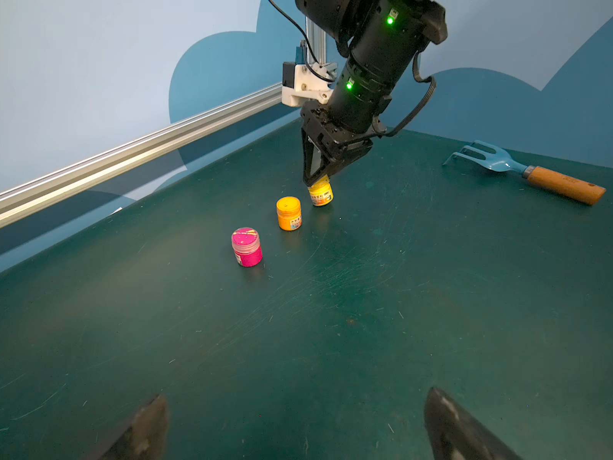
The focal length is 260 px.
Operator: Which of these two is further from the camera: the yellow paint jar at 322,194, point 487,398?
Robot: yellow paint jar at 322,194
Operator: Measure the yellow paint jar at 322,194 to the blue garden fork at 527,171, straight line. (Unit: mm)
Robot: 306
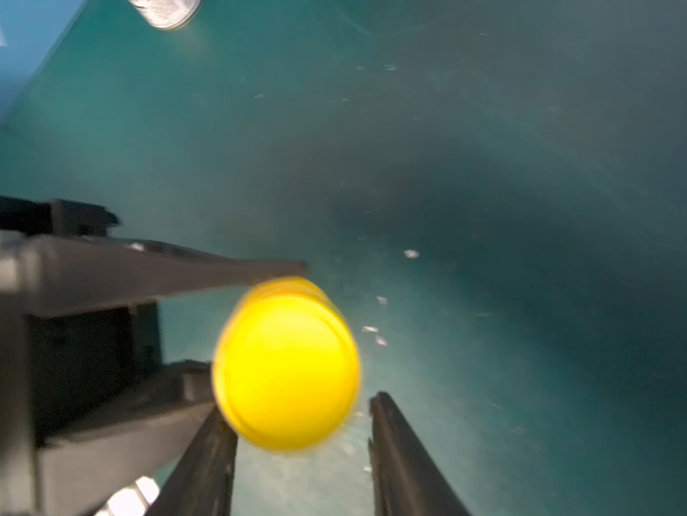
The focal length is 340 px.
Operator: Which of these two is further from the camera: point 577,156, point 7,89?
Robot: point 7,89
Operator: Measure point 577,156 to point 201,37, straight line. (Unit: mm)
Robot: 352
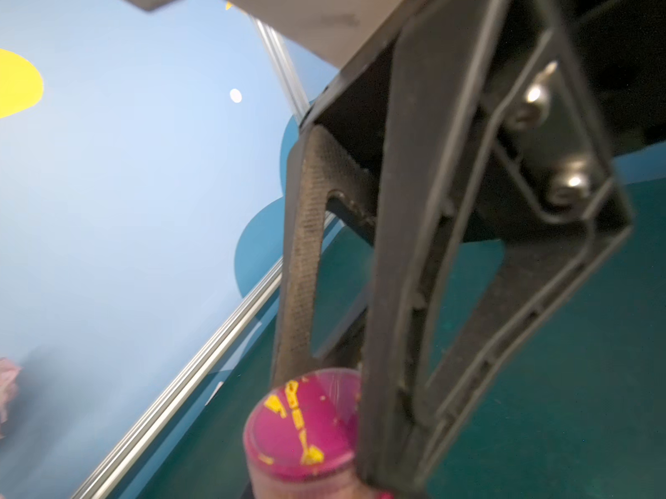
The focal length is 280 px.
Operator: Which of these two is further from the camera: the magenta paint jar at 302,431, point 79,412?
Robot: point 79,412
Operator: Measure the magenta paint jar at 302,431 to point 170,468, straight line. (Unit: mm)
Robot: 512
